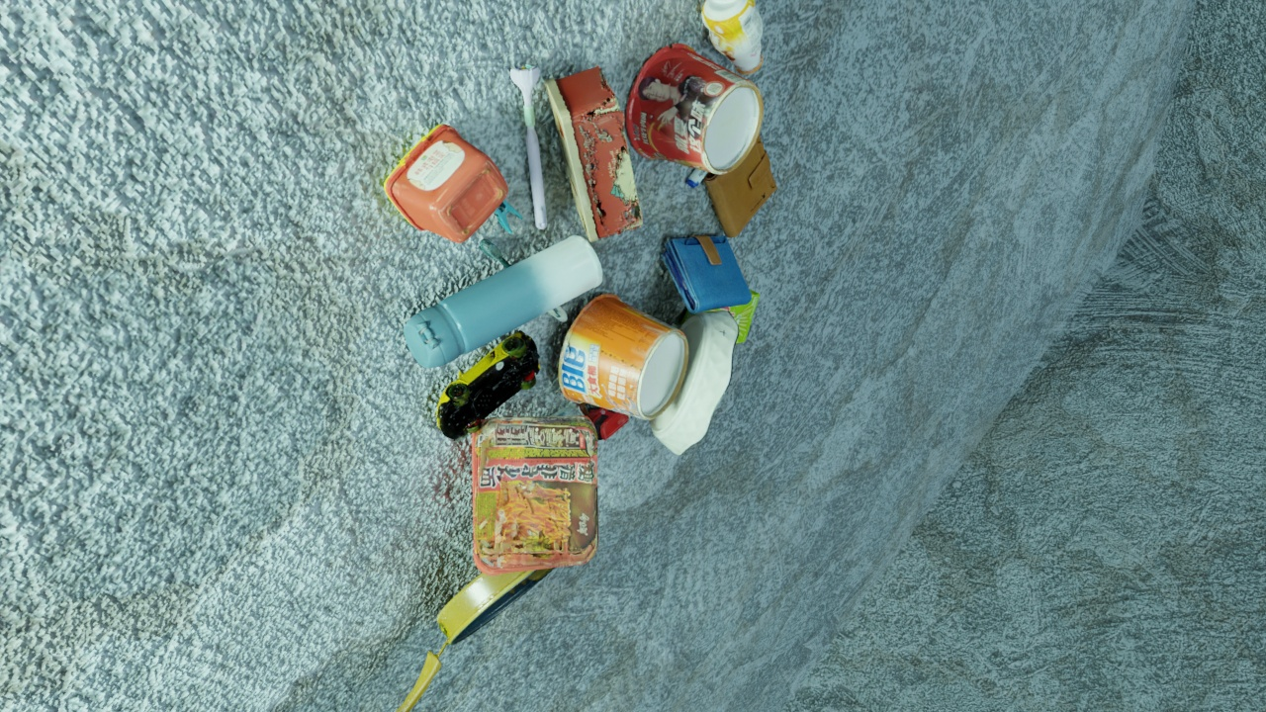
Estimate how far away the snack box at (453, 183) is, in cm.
85.0
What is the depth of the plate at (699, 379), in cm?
123.4
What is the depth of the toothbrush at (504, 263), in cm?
103.9
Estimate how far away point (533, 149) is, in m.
0.94
